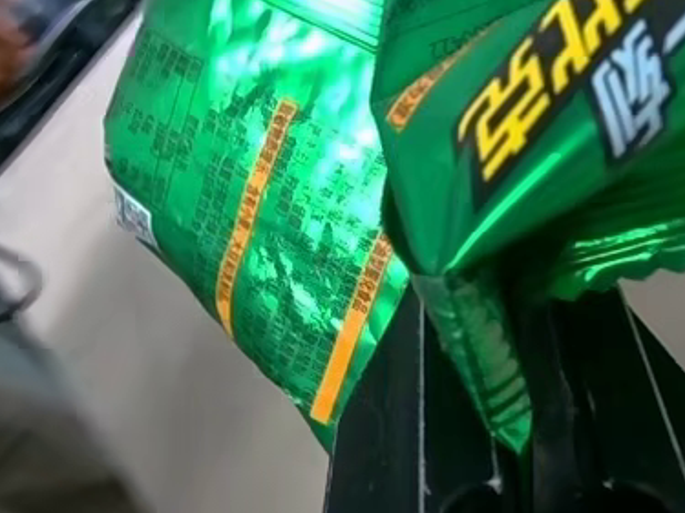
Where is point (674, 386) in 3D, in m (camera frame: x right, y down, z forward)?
(0.030, 0.012, 0.063)

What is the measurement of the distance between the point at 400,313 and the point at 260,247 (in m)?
0.04

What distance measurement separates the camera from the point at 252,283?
10.9 centimetres

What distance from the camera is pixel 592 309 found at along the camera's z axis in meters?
0.07

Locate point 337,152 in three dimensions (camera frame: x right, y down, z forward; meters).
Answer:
(-0.001, -0.015, 0.100)

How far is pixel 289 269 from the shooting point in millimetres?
104

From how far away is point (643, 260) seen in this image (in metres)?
0.06

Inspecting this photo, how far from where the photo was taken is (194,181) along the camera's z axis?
117 millimetres

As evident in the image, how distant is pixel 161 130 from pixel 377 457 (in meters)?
0.08

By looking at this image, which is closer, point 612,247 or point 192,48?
point 612,247

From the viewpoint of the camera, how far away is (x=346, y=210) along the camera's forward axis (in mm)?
98

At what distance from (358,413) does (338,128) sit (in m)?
0.05

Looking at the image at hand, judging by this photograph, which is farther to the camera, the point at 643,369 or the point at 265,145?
the point at 265,145

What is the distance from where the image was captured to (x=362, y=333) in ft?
0.31

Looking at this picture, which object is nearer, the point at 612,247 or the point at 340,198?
the point at 612,247

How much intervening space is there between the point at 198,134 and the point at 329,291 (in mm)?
36

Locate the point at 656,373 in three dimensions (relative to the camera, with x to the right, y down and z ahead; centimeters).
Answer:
(2.9, 1.1, 6.4)

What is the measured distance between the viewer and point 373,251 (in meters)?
0.09

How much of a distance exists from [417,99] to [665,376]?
0.112ft

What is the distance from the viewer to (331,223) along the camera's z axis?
0.10 metres
